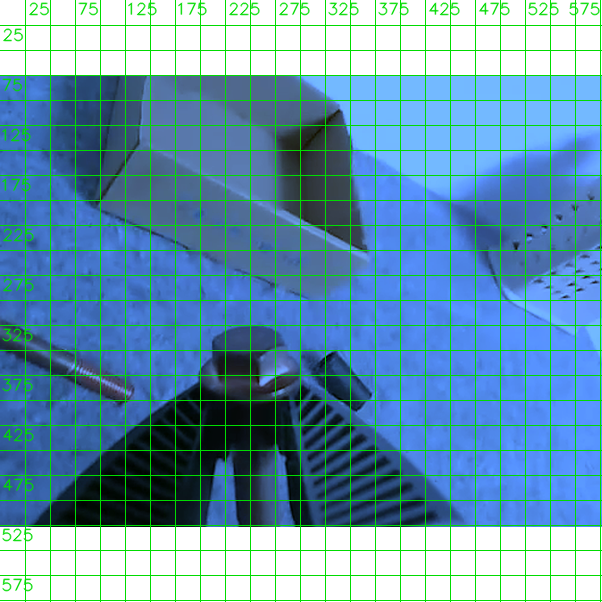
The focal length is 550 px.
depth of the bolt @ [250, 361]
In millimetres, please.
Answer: 112 millimetres
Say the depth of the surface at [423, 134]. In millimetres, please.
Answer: 519 millimetres
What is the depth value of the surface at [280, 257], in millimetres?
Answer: 313 millimetres
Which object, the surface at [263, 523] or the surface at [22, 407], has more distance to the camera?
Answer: the surface at [22, 407]
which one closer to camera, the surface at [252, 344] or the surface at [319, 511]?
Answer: the surface at [319, 511]
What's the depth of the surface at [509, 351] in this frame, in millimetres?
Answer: 514 millimetres
